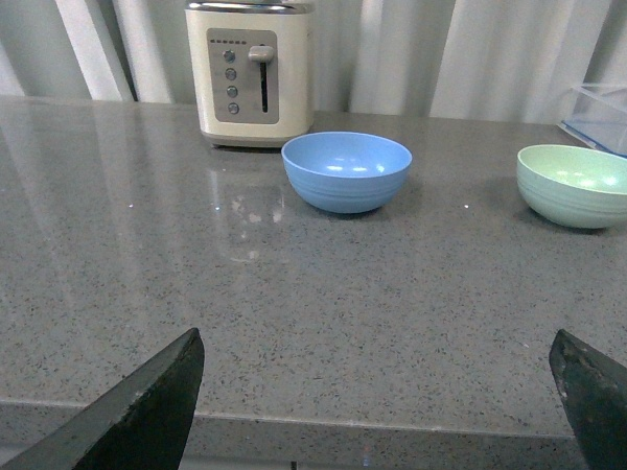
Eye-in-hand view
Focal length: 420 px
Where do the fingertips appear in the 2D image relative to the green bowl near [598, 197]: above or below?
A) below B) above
A
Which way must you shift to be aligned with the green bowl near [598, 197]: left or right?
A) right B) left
A
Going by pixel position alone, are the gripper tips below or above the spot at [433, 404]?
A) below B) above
B
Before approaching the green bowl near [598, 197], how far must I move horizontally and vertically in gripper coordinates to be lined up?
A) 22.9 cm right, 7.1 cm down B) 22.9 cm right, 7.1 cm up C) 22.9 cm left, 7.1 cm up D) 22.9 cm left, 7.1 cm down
A
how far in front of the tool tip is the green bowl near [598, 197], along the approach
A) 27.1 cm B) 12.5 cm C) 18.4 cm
A
